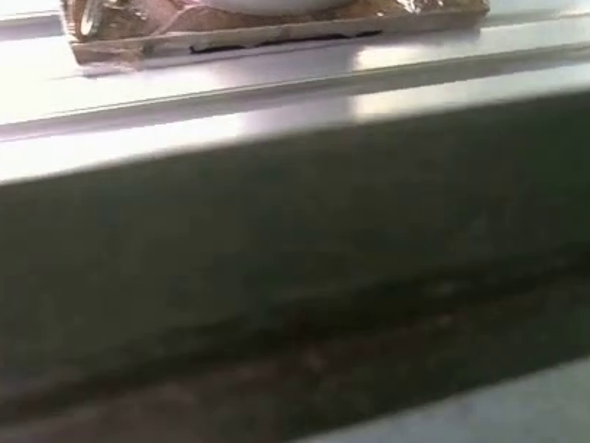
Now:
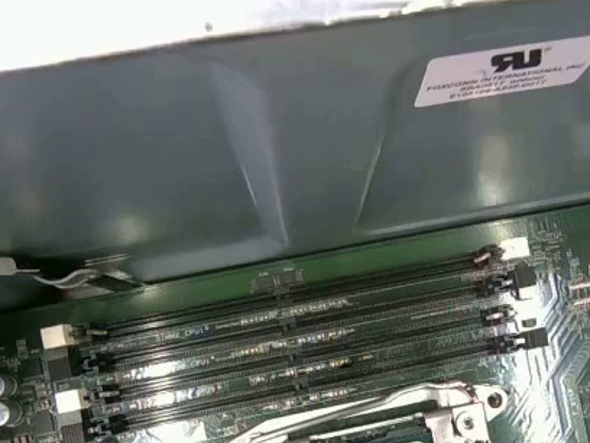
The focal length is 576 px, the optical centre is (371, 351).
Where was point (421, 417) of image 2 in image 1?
out of view
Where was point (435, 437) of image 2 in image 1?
out of view
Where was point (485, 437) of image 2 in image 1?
out of view
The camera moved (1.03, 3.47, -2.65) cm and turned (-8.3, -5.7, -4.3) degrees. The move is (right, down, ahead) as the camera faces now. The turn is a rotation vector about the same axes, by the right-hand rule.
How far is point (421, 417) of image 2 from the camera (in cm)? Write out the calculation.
Match in image 1: out of view, so can't triangulate
Estimated depth: about 19.6 cm
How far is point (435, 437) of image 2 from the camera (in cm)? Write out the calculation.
Match in image 1: out of view, so can't triangulate
Estimated depth: about 19.5 cm
